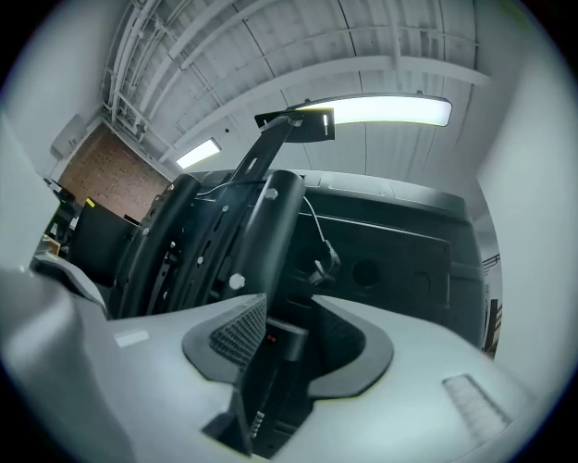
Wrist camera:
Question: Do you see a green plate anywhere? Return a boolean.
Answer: false

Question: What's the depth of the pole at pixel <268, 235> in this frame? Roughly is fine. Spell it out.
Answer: twelve centimetres

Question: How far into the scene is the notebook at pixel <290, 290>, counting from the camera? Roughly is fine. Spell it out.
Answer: no notebook in view

